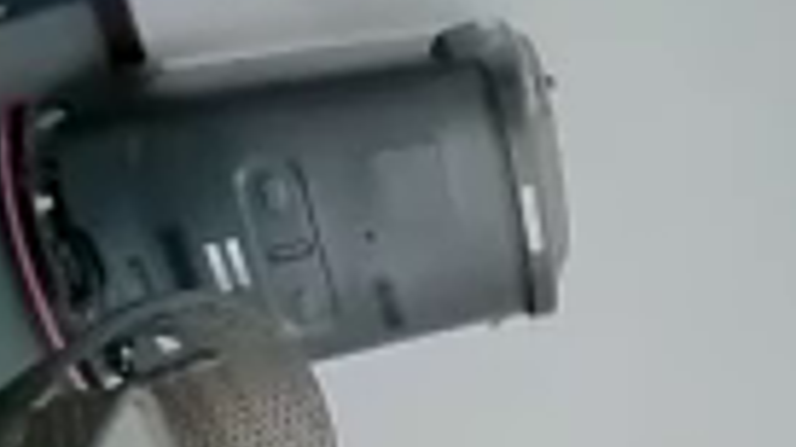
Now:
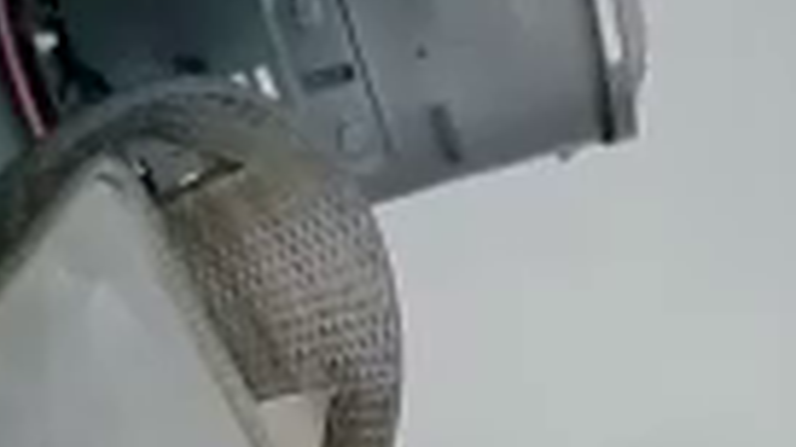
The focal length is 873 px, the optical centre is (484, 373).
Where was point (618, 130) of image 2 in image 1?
[540, 306]
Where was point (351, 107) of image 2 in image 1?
[307, 277]
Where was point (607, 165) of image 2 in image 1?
[531, 333]
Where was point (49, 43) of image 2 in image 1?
[46, 205]
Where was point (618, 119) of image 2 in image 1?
[540, 297]
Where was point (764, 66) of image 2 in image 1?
[682, 236]
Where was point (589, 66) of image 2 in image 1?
[515, 253]
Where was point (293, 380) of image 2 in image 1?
out of view
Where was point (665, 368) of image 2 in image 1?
out of view
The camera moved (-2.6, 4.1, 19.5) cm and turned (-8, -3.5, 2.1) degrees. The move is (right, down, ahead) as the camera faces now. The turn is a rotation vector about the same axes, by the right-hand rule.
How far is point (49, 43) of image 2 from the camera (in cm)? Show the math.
In image 1: (46, 205)
Lens distortion: too large to triangulate
Depth ≈ 119.6 cm
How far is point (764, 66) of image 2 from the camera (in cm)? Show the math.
In image 1: (682, 236)
Lens distortion: too large to triangulate
Depth ≈ 201.6 cm
